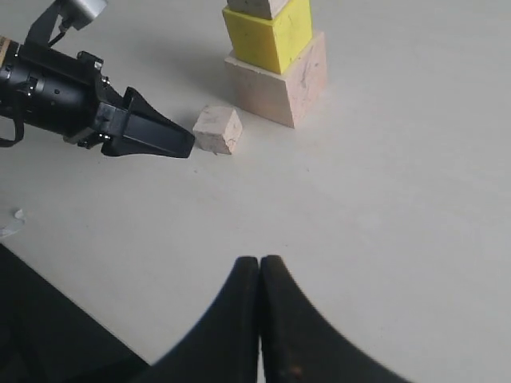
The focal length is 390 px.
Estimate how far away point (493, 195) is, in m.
0.368
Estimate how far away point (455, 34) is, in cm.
48.3
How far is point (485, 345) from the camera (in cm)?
30.8
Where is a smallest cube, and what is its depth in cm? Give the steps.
Pixel: (219, 128)
Endpoints: (196, 122), (240, 135)
Span in pixels = sqrt((240 - 196)^2 + (135 - 122)^2) = 46 px
Actual span: about 5.4 cm
Distance = focal length * actual span / span in pixels = 390 * 5.4 / 46 = 45.8 cm
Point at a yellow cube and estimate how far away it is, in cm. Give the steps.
Pixel: (267, 44)
Endpoints: (232, 41), (312, 34)
Span in pixels = sqrt((312 - 232)^2 + (41 - 34)^2) = 80 px
Actual span: about 8.3 cm
Distance = focal length * actual span / span in pixels = 390 * 8.3 / 80 = 40.5 cm
